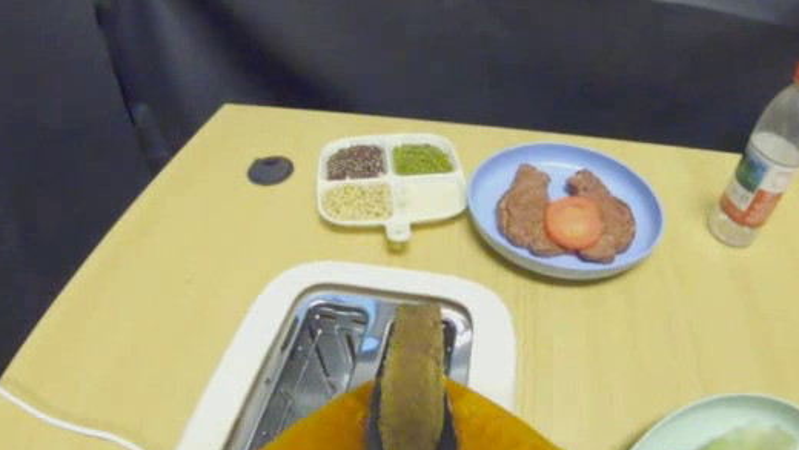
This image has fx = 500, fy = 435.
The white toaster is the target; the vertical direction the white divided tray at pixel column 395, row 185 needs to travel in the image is down.
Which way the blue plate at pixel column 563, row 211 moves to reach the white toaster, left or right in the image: left.
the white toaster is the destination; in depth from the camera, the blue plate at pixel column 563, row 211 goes closer
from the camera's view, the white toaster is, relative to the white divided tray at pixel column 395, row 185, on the left.
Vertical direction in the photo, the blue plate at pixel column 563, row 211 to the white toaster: down.
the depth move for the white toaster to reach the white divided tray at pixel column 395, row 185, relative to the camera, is farther
